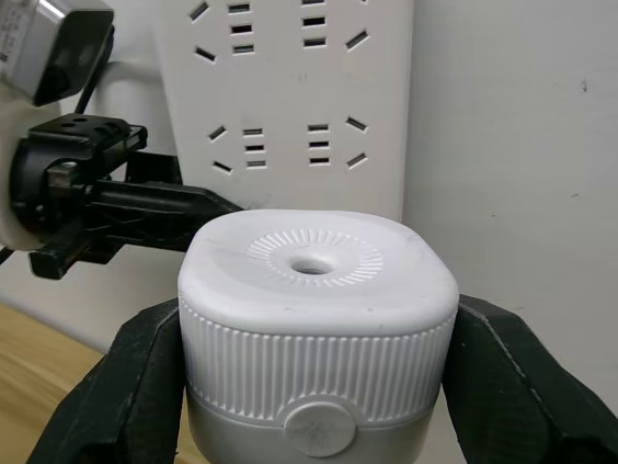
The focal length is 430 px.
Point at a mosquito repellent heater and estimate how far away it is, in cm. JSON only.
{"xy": [319, 342], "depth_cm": 7.1}
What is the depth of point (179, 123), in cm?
15.7
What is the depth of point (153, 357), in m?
0.074
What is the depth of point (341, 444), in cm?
7.7
